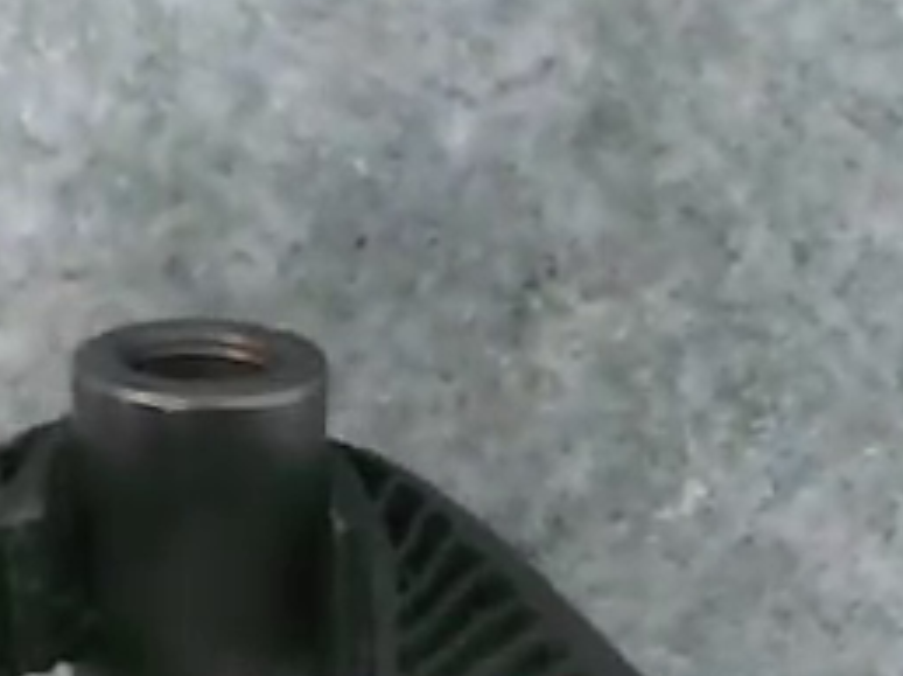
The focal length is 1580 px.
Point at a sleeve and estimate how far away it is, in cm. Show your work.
Position in the image: (194, 625)
Edge pixels: (85, 586), (330, 586)
Span in pixels = 330 − 85 = 245 px
Real span ≈ 1.9 cm
Depth = focal length × real span ÷ span in pixels = 1580 × 1.9 ÷ 245 = 12.3 cm
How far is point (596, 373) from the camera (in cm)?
14.2
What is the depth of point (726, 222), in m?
0.143
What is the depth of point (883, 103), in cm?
14.4
